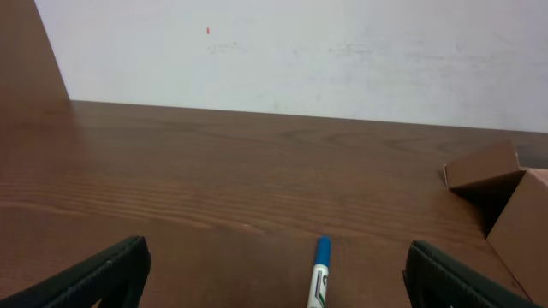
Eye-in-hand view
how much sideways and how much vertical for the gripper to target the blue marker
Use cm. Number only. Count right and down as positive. 4.3, 14.6
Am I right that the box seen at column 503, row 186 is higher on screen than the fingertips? yes
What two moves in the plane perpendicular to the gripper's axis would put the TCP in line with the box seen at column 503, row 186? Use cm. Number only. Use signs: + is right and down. 27.0, 10.6
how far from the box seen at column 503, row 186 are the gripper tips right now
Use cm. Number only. 35.6
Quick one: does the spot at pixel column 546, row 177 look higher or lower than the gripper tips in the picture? higher
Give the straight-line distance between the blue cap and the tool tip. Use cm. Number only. 22.6
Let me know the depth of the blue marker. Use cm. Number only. 26.7
